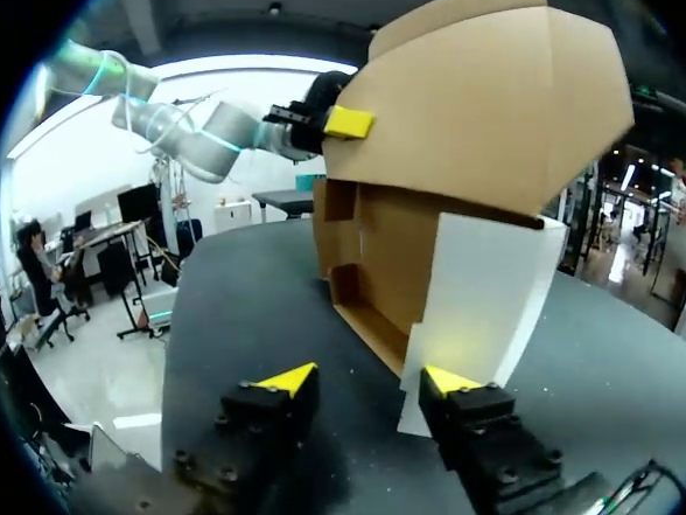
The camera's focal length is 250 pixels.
Q1. Which is farther out, the spot at 448,279 or the spot at 208,359?
A1. the spot at 208,359

Q2. What's the distance to the spot at 510,250 from the camera position? I need it in millimetres.
A2. 73 mm

Q3. Tell me the distance from the camera to the spot at 497,159. I need it in millimetres.
A3. 82 mm

Q4. camera to the spot at 520,134 distance pls
I need it in millimetres.
A4. 71 mm

Q5. What depth would a depth sensor at the camera report for the spot at 566,297? I need it in millimetres.
A5. 277 mm

Q6. What's the depth to the spot at 345,232? I need it in millimetres.
A6. 277 mm

